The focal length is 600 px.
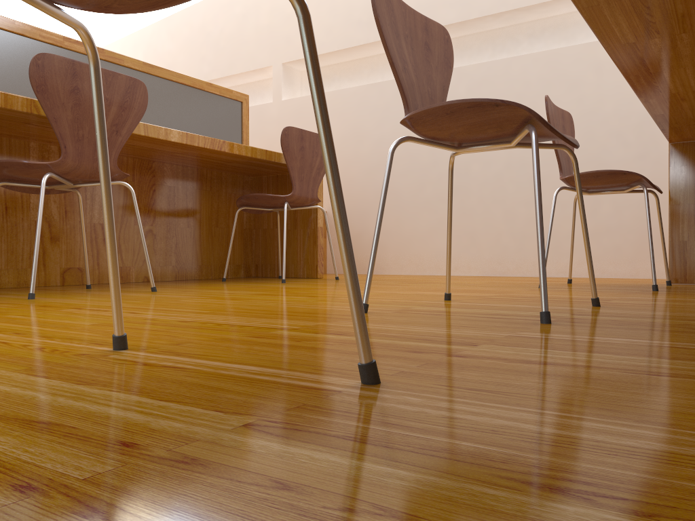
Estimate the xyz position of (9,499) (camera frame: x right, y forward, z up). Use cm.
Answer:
(-16, 28, -11)

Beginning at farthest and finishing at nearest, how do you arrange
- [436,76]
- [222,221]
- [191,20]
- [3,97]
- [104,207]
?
[191,20]
[222,221]
[3,97]
[436,76]
[104,207]

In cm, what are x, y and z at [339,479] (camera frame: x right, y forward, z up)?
(0, 31, -11)

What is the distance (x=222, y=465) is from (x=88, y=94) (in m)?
1.72

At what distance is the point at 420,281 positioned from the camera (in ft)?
9.01

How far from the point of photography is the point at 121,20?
5380 millimetres

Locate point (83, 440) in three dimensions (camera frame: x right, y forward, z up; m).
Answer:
(-0.16, 0.37, -0.11)

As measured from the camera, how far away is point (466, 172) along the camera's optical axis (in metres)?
3.46

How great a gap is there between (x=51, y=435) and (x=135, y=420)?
2.1 inches

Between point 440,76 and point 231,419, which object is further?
point 440,76

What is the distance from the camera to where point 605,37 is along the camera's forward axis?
4.03ft

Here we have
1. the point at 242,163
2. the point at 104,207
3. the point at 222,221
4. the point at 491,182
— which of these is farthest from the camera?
the point at 491,182

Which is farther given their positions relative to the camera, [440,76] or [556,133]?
[440,76]

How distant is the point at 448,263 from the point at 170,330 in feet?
2.63

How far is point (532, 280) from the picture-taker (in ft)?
9.12

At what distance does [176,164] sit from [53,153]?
603 millimetres

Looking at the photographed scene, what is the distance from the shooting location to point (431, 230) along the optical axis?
3.58 meters

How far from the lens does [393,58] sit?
1.25m

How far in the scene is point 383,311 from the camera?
48.6 inches

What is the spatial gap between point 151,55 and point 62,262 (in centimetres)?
312

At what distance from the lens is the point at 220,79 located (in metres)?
4.58

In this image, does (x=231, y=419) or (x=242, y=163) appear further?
(x=242, y=163)

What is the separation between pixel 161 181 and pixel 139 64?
21.2 inches
